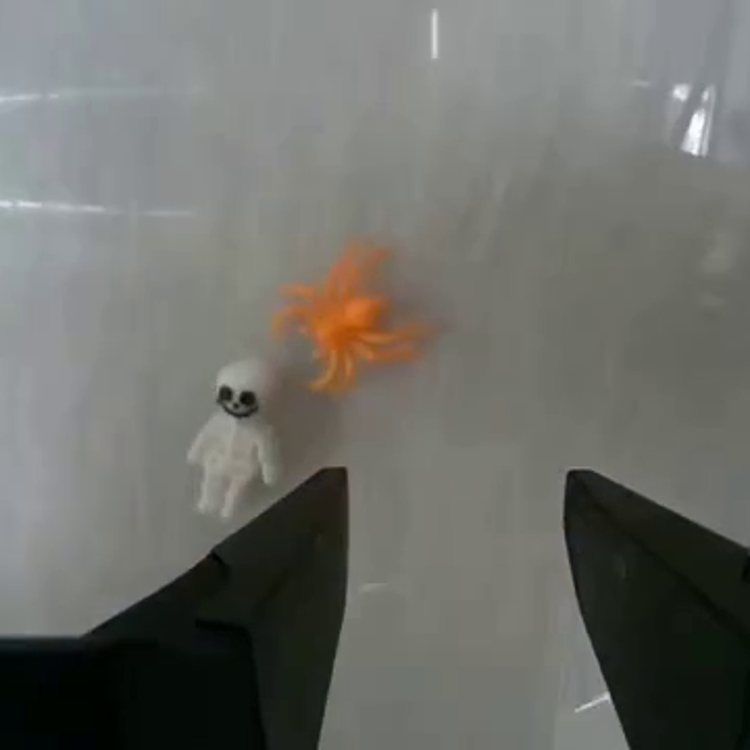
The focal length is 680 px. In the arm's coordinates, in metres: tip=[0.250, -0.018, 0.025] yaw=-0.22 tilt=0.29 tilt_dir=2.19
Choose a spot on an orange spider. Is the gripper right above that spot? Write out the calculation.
Orange spider: at (334, 311)
Where the gripper would land: (480, 448)
Error right in the image ≈ -0.031 m
Error up in the image ≈ 0.028 m
Image right, in the arm's axes = (cos(yaw), sin(yaw)) = (cos(-0.22), sin(-0.22)) = (0.976, -0.218)
Image up, in the arm's axes = (-sin(yaw), cos(yaw)) = (0.218, 0.976)
Move = error right · image right + error up · image up = -0.031 · (0.976, -0.218) + 0.028 · (0.218, 0.976) = (-0.024, 0.034) m
Target = tip + move = (0.250, -0.018) + (-0.024, 0.034) = (0.226, 0.016) m
Length of the move = √((-0.024)² + 0.034²) = 0.042 m
Lined up (within 0.02 m)? 0.042 ≥ 0.02, so no
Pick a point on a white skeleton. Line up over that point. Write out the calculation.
White skeleton: at (232, 451)
Where the gripper would land: (480, 448)
Error right in the image ≈ -0.057 m
Error up in the image ≈ -0.003 m
Image right, in the arm's axes = (cos(yaw), sin(yaw)) = (cos(-0.22), sin(-0.22)) = (0.976, -0.218)
Image up, in the arm's axes = (-sin(yaw), cos(yaw)) = (0.218, 0.976)
Move = error right · image right + error up · image up = -0.057 · (0.976, -0.218) + (-0.003) · (0.218, 0.976) = (-0.056, 0.009) m
Target = tip + move = (0.250, -0.018) + (-0.056, 0.009) = (0.194, -0.009) m
Length of the move = √((-0.056)² + 0.009²) = 0.057 m
Lined up before moving (within 0.02 m)? 0.057 ≥ 0.02, so no
